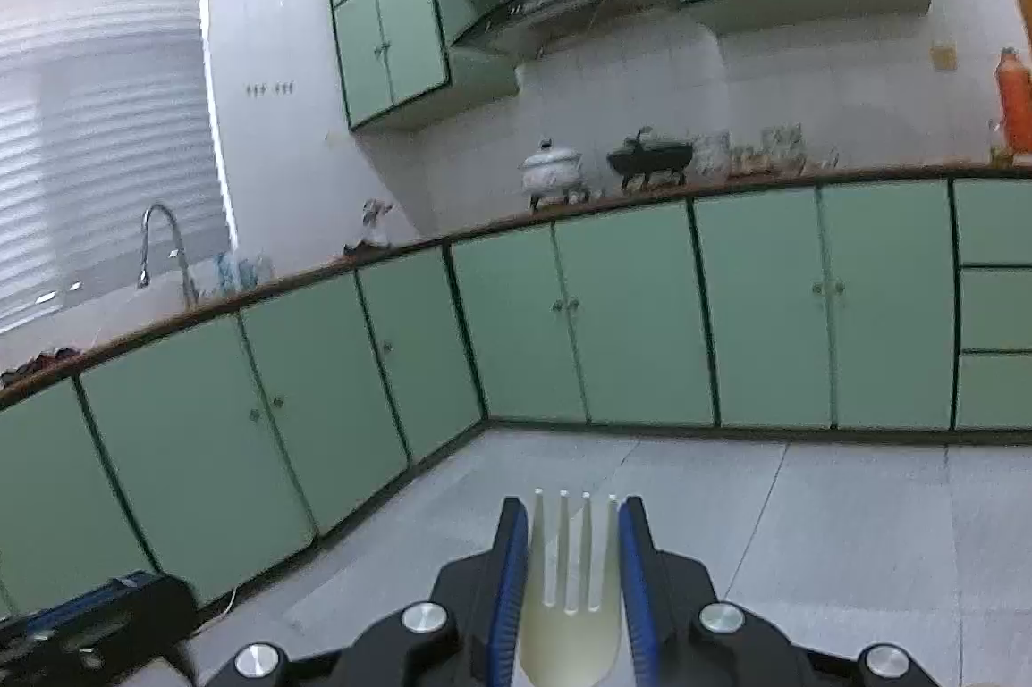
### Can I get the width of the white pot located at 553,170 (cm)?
About 20.9 cm.

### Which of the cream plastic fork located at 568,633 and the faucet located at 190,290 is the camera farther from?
The faucet.

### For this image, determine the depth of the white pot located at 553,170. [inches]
About 73.1 in.

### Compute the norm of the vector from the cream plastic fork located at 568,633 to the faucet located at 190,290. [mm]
About 1883 mm.

